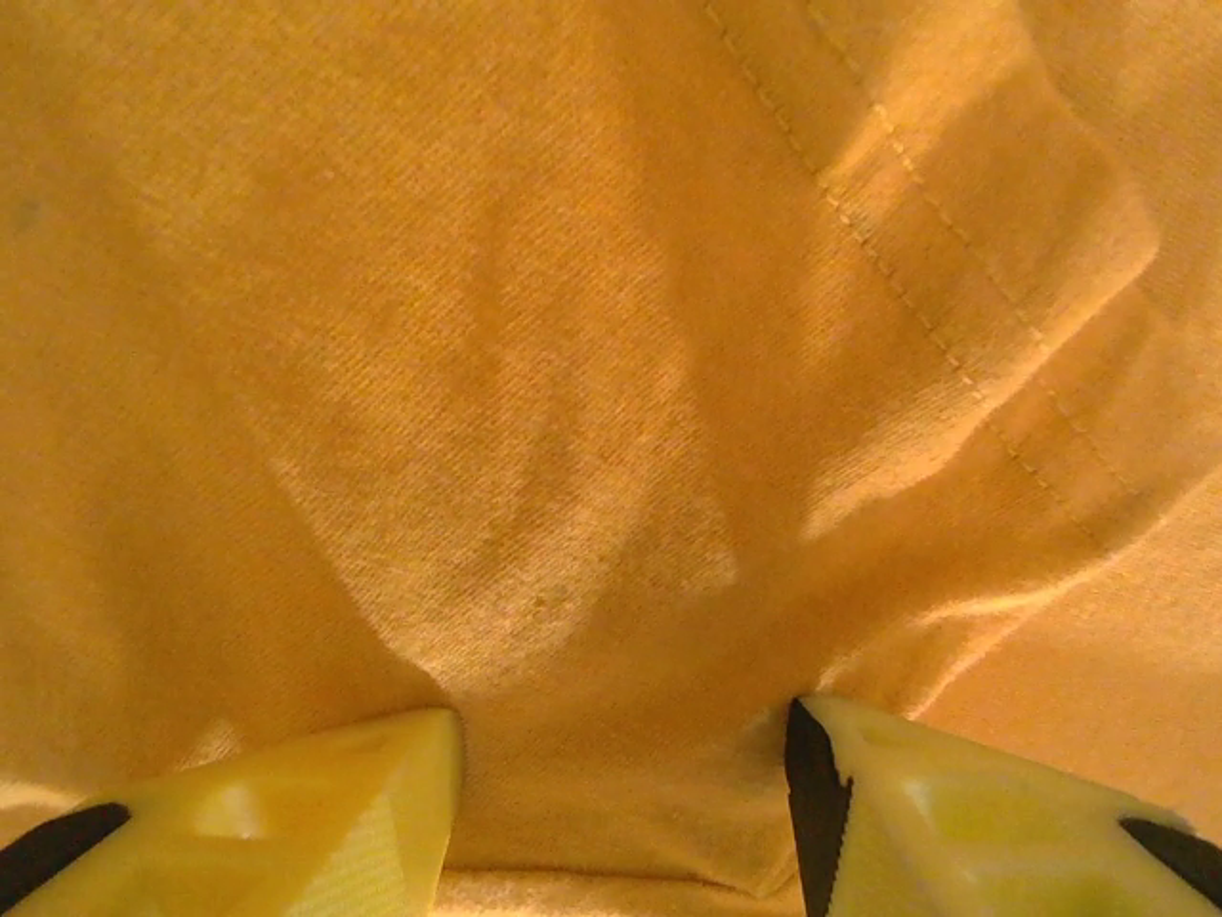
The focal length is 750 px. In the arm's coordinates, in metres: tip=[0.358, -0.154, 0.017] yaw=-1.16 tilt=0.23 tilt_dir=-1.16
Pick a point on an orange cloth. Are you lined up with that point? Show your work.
Orange cloth: at (600, 377)
Going straight down, the gripper lands at: (611, 738)
Gap right in the image ≈ 0.000 m
Gap up in the image ≈ 0.047 m
Image right, in the arm's axes = (cos(yaw), sin(yaw)) = (cos(-1.16), sin(-1.16)) = (0.399, -0.917)
Image up, in the arm's axes = (-sin(yaw), cos(yaw)) = (0.917, 0.399)
Move = gap right × image right + gap up × image up = 0.000 × (0.399, -0.917) + 0.047 × (0.917, 0.399) = (0.043, 0.019) m
Target = tip + move = (0.358, -0.154) + (0.043, 0.019) = (0.401, -0.135) m
Distance to move = √(0.043² + 0.019²) = 0.047 m
Lined up (within 0.02 m)? 0.047 ≥ 0.02, so no
